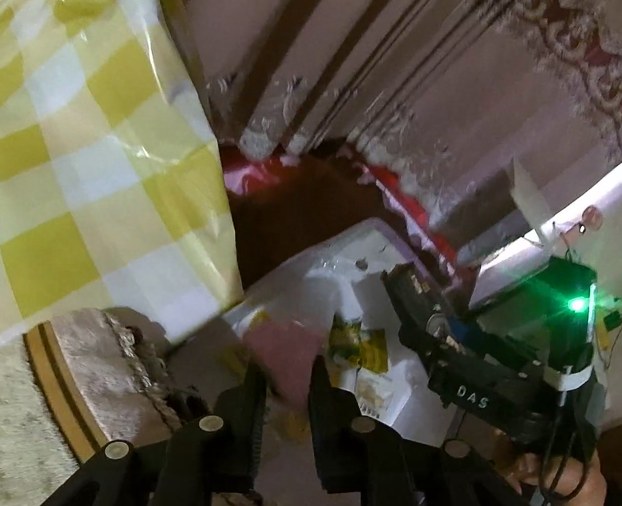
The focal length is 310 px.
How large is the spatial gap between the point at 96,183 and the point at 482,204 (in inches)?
59.81

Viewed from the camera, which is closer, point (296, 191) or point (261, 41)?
point (261, 41)

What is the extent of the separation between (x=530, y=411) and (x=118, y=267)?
0.820 feet

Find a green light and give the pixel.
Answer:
(579, 306)

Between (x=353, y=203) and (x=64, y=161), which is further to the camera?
(x=353, y=203)

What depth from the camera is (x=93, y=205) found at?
16.8 centimetres

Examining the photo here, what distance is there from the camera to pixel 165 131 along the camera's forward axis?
0.681 feet

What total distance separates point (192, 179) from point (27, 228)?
12.4cm

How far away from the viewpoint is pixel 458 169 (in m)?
1.306

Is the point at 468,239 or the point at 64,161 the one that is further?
the point at 468,239

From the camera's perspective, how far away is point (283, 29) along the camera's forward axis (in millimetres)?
622

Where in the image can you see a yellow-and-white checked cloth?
(11, 147)

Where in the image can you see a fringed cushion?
(11, 415)

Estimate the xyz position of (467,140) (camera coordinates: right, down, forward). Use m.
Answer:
(0.702, -0.510, 1.205)

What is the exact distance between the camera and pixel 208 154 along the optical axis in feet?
0.712

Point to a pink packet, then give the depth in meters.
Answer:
(289, 357), 0.108 meters

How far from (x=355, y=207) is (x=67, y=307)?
4.497 feet

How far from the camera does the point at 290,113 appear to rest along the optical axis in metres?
0.980

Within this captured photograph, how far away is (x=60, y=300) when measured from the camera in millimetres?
131

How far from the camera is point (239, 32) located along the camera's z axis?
1.851 feet

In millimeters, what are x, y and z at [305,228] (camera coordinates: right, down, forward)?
(-21, -91, 1166)
